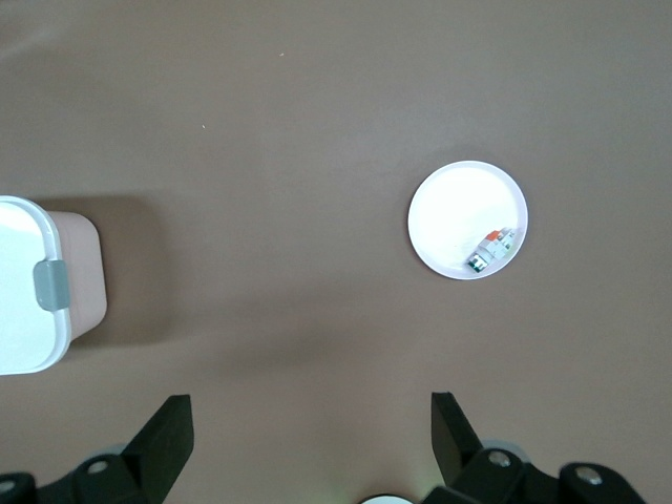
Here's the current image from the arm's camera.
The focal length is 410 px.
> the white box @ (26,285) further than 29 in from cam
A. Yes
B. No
B
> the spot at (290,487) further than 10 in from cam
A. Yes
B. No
A
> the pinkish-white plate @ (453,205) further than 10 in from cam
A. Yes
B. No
A
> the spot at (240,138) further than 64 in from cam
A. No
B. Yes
A
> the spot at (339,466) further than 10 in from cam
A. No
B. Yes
B
